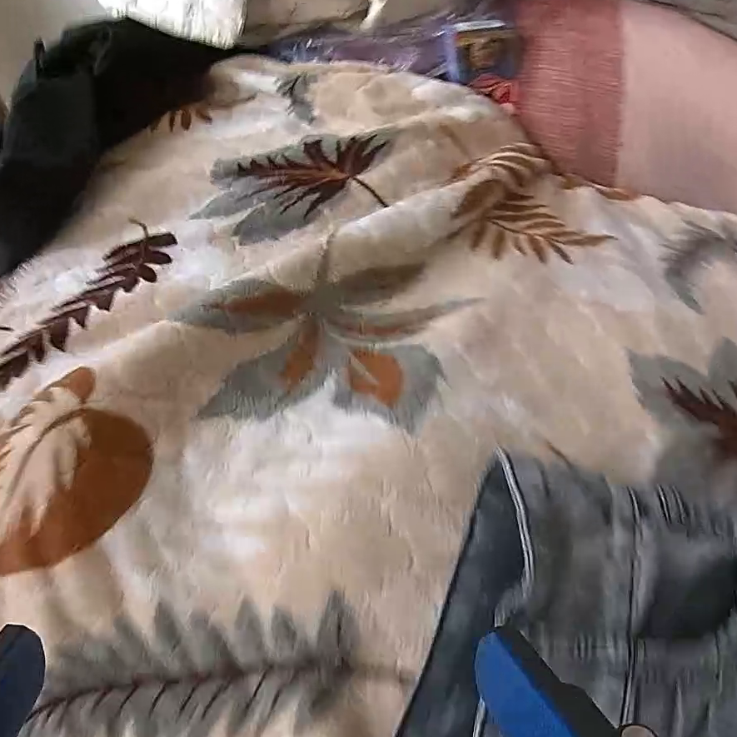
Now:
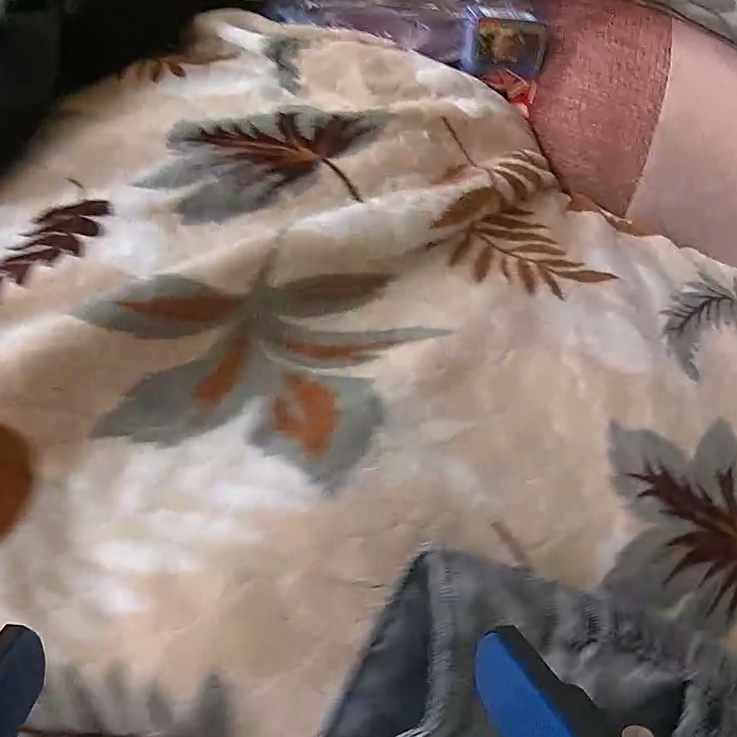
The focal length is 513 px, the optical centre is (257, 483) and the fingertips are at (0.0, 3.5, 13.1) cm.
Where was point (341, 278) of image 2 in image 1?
[383, 270]
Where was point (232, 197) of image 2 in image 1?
[279, 217]
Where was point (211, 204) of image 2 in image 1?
[261, 225]
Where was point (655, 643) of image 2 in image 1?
[704, 523]
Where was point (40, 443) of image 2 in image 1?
[152, 428]
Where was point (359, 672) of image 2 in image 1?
[454, 575]
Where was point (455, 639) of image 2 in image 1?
[531, 519]
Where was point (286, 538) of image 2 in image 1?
[377, 471]
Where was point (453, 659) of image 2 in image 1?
[535, 538]
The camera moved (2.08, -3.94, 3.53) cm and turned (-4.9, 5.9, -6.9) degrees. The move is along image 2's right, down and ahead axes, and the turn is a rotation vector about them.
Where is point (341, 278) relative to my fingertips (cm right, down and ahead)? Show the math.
Match in image 1: (383, 270)
Lens distortion: too large to triangulate
Depth ≈ 23.5 cm
Right of the camera ≈ 4.1 cm
Down from the camera ≈ -10.1 cm
Offset = (right, down, depth) - fingertips = (4.1, -10.1, 23.5) - (0.0, 3.5, 13.1) = (4.1, -13.6, 10.4) cm
Is that point where the fingertips would close? no
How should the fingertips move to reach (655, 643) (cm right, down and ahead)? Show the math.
Match in image 1: (704, 523)
Lens distortion: too large to triangulate
Depth ≈ 15.6 cm
Right of the camera ≈ 16.4 cm
Down from the camera ≈ 6.6 cm
Offset = (right, down, depth) - fingertips = (16.4, 6.6, 15.6) - (0.0, 3.5, 13.1) = (16.4, 3.1, 2.5) cm
Is that point where the fingertips would close? no
